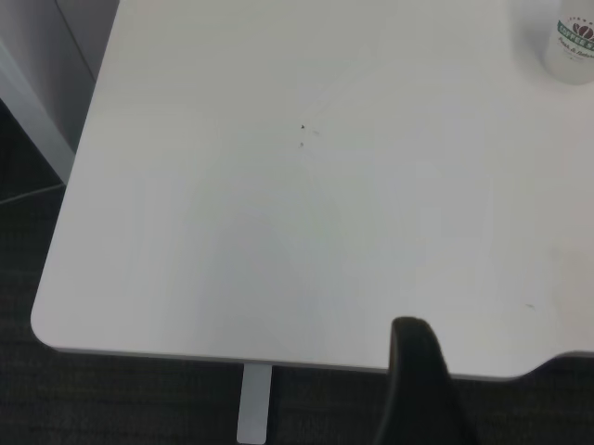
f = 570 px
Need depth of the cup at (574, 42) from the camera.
55.2 centimeters
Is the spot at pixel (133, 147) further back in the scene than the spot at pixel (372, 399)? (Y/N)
N
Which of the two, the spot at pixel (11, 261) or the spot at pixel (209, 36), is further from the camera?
The spot at pixel (11, 261)
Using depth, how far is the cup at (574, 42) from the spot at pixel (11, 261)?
128.1 centimeters
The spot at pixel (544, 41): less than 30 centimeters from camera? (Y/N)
N
